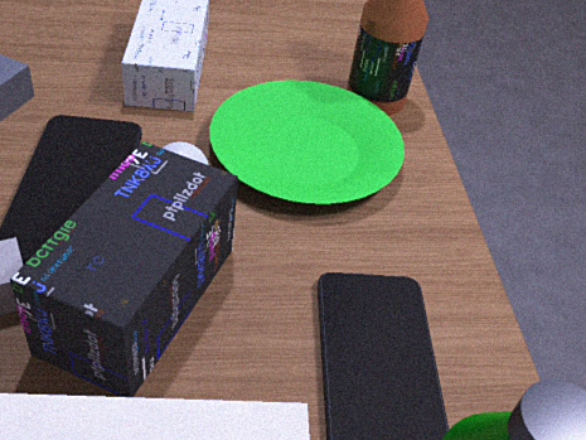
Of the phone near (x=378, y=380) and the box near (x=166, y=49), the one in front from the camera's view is the phone.
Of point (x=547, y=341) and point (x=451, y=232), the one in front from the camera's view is point (x=451, y=232).
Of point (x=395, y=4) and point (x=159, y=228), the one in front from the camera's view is point (x=159, y=228).
